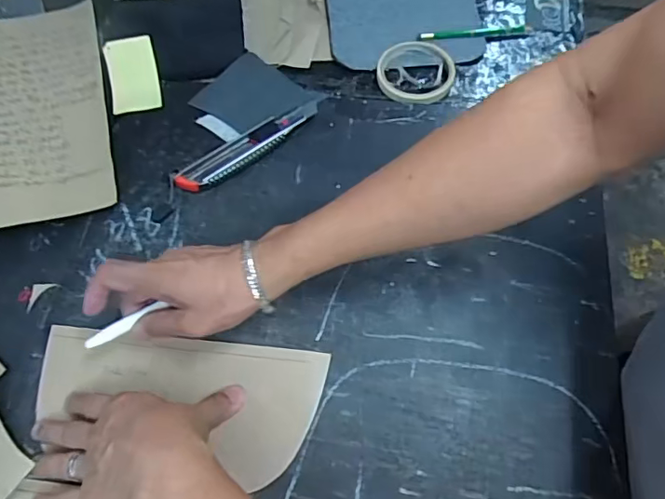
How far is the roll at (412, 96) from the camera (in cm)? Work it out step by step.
Edge pixels: (375, 72), (456, 72)
Real size ≈ 9.2 cm
Apparent size = 456 - 375 = 81 px
Focal length ≈ 530 px
Depth = focal length × real size / apparent size = 530 × 9.2 / 81 = 60.2 cm
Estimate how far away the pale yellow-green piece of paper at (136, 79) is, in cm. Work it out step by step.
Edge pixels: (127, 37), (139, 111)
Real size ≈ 8.5 cm
Apparent size = √((139 - 127)² + (111 - 37)²) = 75 px
Depth = focal length × real size / apparent size = 530 × 8.5 / 75 = 60.1 cm
